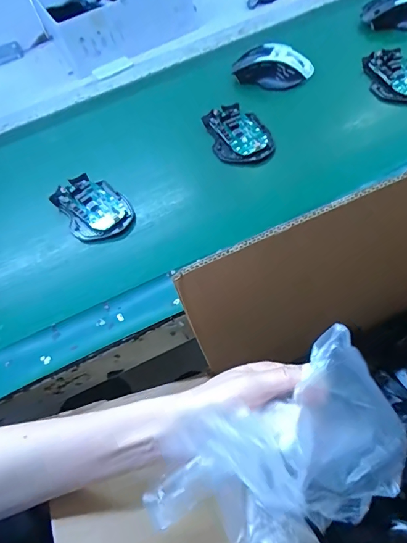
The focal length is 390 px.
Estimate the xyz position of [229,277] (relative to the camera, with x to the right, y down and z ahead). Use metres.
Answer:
(0.027, 0.007, 0.400)

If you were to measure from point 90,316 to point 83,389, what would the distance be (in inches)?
2.94

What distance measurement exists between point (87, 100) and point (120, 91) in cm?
5.7

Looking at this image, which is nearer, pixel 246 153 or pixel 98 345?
pixel 98 345

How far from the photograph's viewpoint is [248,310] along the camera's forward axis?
1.425 feet

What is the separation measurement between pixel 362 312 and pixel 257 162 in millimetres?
228

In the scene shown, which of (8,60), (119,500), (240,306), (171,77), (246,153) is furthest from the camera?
(8,60)

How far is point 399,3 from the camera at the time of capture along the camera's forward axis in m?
0.561

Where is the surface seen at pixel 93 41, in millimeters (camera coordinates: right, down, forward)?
(-179, -373, 632)

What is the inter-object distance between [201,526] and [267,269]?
24.0 centimetres

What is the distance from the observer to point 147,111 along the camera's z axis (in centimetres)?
65.2

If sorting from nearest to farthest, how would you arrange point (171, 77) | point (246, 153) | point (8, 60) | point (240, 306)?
point (240, 306) → point (246, 153) → point (171, 77) → point (8, 60)

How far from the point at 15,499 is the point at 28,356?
125 millimetres

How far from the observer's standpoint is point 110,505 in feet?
1.078

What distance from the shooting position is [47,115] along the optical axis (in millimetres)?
656

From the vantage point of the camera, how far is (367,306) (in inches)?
19.23

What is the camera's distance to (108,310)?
378mm

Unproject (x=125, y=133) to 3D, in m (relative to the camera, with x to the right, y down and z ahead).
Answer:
(-0.132, -0.234, 0.661)

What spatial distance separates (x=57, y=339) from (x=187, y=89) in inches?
18.55

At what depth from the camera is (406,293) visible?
48.8 centimetres

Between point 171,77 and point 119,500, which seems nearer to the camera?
point 119,500

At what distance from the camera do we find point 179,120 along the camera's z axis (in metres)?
0.665

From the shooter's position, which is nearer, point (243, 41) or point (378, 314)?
point (378, 314)
